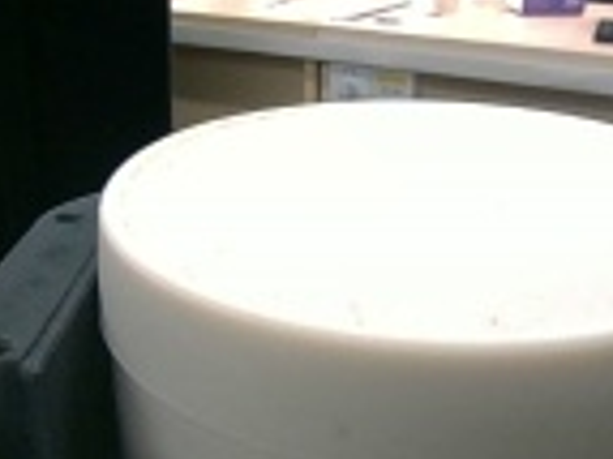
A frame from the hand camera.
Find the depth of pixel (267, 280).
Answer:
Looking through the camera, pixel (267, 280) is about 6.8 centimetres away.
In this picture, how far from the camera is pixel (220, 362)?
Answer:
The camera sees pixel (220, 362) at a depth of 6.6 centimetres.
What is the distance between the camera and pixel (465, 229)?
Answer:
By my estimate, pixel (465, 229) is 7.5 centimetres from the camera.
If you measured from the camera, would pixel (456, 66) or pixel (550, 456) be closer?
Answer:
Looking at pixel (456, 66) and pixel (550, 456), the camera sits closer to pixel (550, 456).
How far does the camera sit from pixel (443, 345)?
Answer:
Relative to the camera, pixel (443, 345) sits at a depth of 6.1 centimetres.
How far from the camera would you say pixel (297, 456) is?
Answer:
The distance between the camera and pixel (297, 456) comes out to 6.6 centimetres.
